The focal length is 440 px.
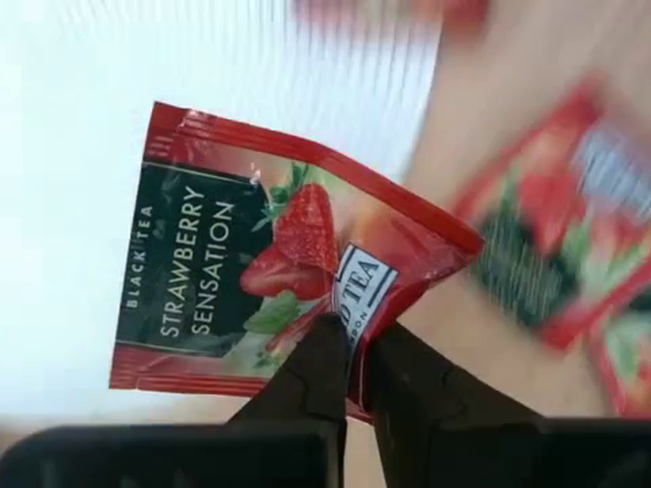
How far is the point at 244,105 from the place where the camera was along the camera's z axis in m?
0.166

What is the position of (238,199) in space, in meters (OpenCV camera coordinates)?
(-0.021, -0.011, 0.106)

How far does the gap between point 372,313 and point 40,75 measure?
7.06 inches

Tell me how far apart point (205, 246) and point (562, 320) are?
12.0cm

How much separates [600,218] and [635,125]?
0.034 m

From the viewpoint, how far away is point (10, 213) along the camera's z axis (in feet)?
0.604

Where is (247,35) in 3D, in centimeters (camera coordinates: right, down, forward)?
(-3.0, -7.9, 16.5)

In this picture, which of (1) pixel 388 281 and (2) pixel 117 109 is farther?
(2) pixel 117 109

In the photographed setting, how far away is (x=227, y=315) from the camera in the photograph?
0.111 metres

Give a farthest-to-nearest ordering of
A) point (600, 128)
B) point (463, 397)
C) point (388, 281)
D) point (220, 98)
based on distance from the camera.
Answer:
point (220, 98), point (600, 128), point (388, 281), point (463, 397)

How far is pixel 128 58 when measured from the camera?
173mm

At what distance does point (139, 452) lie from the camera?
3.5 centimetres

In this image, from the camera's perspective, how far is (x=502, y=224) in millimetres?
153

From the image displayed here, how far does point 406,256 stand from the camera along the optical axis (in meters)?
0.092

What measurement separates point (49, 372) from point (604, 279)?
219 millimetres

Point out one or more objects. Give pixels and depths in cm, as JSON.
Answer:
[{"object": "white disc", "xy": [6, 204], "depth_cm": 18.4}]

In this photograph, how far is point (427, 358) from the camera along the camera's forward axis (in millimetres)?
78

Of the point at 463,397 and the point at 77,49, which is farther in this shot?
the point at 77,49
